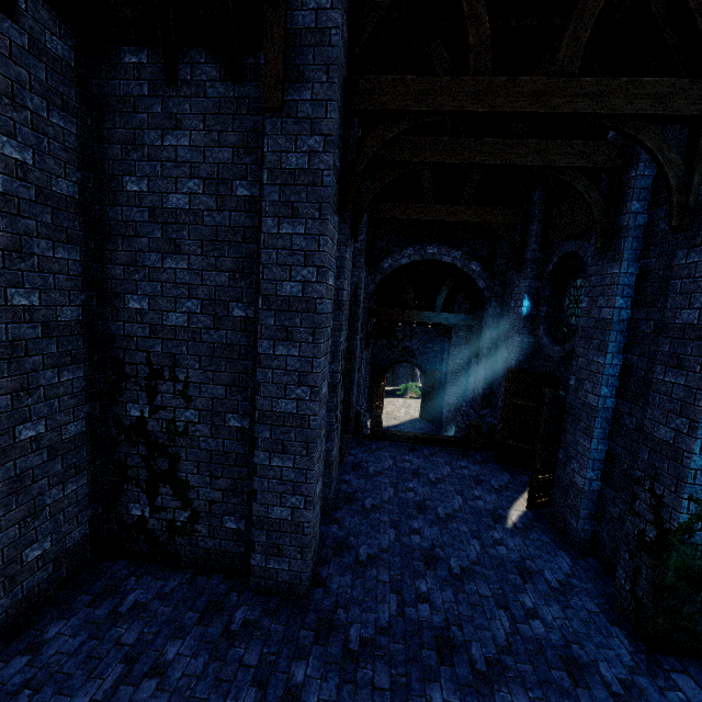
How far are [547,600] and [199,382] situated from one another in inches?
235

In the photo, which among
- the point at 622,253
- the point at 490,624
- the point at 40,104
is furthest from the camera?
the point at 622,253

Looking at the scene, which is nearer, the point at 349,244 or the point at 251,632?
the point at 251,632

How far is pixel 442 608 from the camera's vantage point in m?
4.89

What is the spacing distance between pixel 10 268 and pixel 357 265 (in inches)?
288

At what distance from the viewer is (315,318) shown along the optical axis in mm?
4340

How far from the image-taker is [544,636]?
456cm

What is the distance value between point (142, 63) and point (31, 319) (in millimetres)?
3473

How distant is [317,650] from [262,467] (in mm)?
2211

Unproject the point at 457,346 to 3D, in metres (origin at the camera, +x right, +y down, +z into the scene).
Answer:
(5.76, -0.27, 18.91)

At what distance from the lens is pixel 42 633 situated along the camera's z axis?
415 cm

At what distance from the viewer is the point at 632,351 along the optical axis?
18.4 ft

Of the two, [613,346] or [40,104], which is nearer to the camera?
[40,104]

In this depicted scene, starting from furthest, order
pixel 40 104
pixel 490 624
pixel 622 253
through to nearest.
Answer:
1. pixel 622 253
2. pixel 490 624
3. pixel 40 104

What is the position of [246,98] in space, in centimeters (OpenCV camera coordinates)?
(-130, -315, 437)

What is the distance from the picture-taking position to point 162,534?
17.4 ft

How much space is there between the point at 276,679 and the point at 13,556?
11.0 feet

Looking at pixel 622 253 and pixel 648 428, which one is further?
pixel 622 253

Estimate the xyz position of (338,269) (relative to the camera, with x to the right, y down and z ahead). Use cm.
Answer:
(-22, -142, 611)

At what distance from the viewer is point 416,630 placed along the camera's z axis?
4527 mm

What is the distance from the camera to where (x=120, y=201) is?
185 inches

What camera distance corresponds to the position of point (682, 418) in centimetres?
423

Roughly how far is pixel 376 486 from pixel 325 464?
6.70ft
